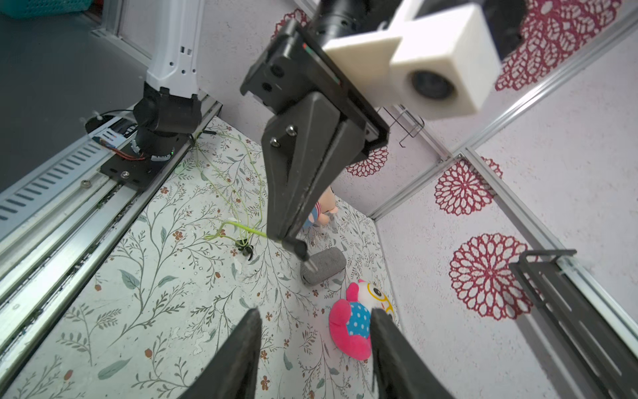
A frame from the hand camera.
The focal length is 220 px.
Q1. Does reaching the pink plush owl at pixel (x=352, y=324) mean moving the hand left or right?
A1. Right.

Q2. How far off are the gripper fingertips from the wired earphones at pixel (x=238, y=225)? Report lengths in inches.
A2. About 16.1in.

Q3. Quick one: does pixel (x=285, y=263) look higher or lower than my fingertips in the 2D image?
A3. Higher.

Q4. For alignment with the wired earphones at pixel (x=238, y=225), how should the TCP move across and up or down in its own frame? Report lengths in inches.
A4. Left: 6.6in, down: 6.8in.

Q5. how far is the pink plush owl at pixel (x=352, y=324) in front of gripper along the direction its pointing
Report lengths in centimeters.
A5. About 24.5cm.

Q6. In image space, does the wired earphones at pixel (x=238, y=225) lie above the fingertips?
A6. Yes.

